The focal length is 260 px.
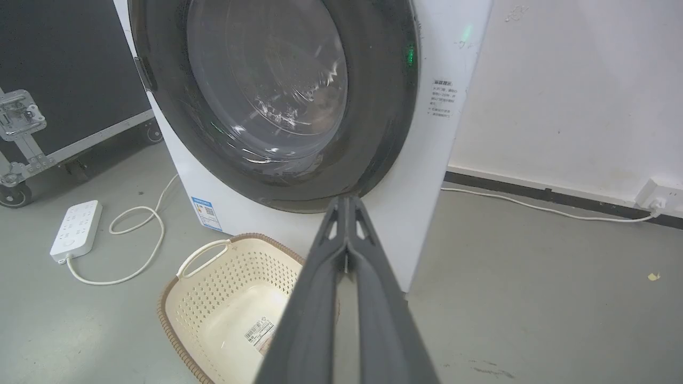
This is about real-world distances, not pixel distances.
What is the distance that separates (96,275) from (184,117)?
0.536 metres

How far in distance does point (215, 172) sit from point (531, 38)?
864 millimetres

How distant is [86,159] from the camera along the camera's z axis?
3.531 feet

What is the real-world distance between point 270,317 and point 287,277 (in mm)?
96

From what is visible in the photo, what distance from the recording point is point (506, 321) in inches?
22.66

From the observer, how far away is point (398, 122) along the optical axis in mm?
318

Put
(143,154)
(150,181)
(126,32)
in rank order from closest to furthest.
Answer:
(126,32)
(150,181)
(143,154)

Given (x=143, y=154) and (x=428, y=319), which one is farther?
(x=143, y=154)

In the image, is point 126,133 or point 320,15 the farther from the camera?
point 126,133

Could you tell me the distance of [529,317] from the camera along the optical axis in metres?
0.581

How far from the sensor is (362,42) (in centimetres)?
29.8

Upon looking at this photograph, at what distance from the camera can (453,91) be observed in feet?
1.069

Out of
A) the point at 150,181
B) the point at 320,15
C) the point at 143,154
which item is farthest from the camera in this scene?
the point at 143,154

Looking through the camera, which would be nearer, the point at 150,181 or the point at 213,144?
the point at 213,144

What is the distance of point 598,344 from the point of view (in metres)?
0.525

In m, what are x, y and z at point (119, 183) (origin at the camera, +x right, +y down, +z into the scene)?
(-0.874, -0.028, 1.013)

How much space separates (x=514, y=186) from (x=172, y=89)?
1.035m

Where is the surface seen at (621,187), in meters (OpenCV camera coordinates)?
(0.906, -0.009, 0.788)

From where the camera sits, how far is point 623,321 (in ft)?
1.833

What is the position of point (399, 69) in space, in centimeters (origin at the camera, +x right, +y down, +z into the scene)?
(6.5, -13.1, 28.2)

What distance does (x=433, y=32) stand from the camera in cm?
30.0

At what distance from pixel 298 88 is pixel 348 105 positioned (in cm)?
14.0

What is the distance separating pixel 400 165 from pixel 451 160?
618 millimetres
